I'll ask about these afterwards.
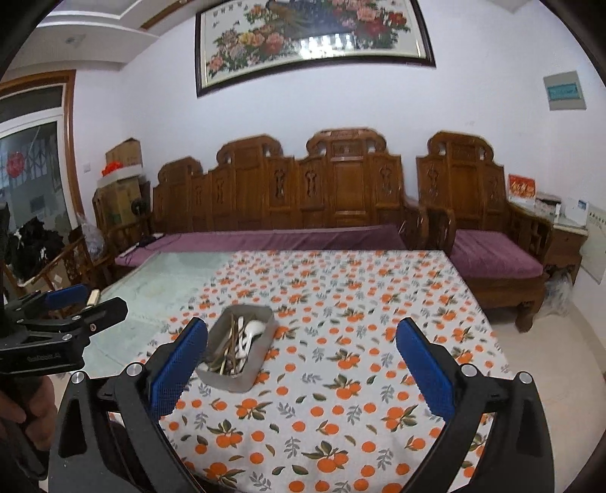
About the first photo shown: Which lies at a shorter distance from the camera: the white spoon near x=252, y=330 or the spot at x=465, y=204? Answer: Of the white spoon near x=252, y=330 and the spot at x=465, y=204, the camera is closer to the white spoon near x=252, y=330.
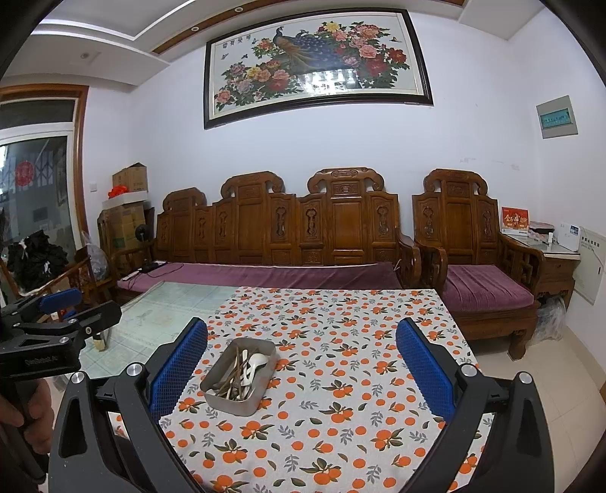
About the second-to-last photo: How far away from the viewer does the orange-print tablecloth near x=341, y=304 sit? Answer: The orange-print tablecloth near x=341, y=304 appears at a camera distance of 58.9 centimeters.
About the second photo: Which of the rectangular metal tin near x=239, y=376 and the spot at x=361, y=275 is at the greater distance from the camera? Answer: Of the rectangular metal tin near x=239, y=376 and the spot at x=361, y=275, the one with the larger depth is the spot at x=361, y=275.
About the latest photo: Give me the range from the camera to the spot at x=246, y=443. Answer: The photo places the spot at x=246, y=443 at a depth of 31.9 centimeters.
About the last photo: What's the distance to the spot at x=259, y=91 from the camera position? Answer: The photo places the spot at x=259, y=91 at a depth of 146.5 centimeters.
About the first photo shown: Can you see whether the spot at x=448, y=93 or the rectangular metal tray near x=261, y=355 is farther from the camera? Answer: Of the spot at x=448, y=93 and the rectangular metal tray near x=261, y=355, the one farther from the camera is the spot at x=448, y=93.
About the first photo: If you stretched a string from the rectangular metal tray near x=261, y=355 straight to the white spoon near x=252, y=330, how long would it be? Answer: The straight-line distance between the rectangular metal tray near x=261, y=355 and the white spoon near x=252, y=330 is 8.5 centimeters.
